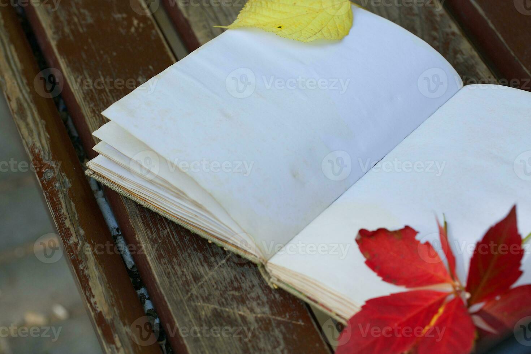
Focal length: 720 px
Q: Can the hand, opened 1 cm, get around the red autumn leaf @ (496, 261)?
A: No
